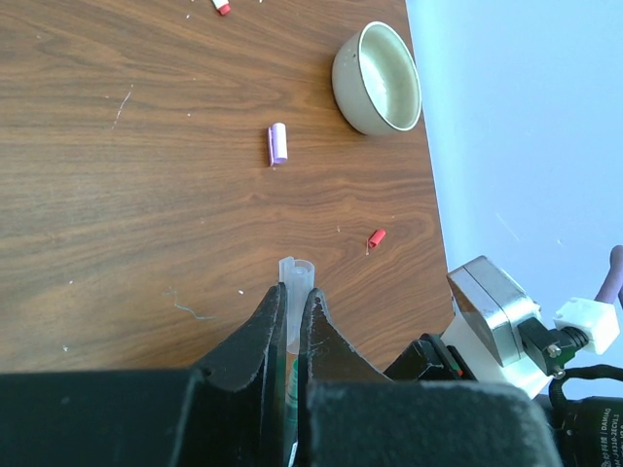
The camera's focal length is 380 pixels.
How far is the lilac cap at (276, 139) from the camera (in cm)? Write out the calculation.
True span ~ 4.3 cm
Edge pixels: (276, 123), (278, 163)
Span in the image = sqrt((278 - 276)**2 + (163 - 123)**2) = 40 px
Distance = focal length * true span / span in the image = 380 * 4.3 / 40 = 40.9 cm
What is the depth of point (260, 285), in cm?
39.1
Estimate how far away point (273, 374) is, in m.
0.08
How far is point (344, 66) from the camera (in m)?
0.47
